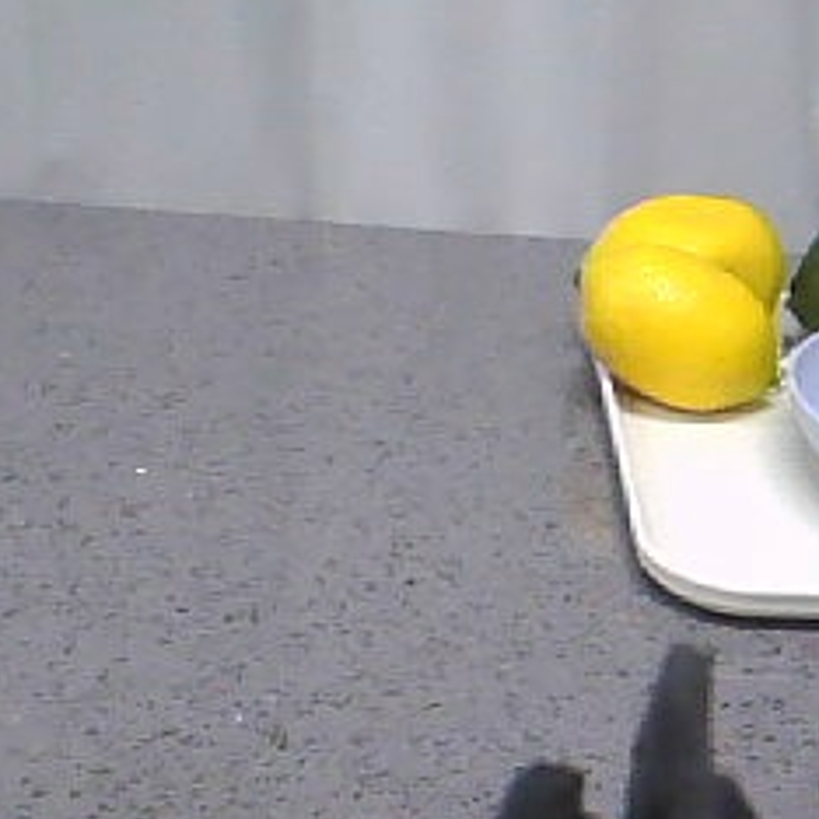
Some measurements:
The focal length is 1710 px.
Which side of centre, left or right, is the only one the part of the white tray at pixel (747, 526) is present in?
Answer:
right
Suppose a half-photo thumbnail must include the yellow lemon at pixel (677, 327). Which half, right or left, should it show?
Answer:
right
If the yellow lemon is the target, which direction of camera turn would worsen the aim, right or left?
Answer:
left
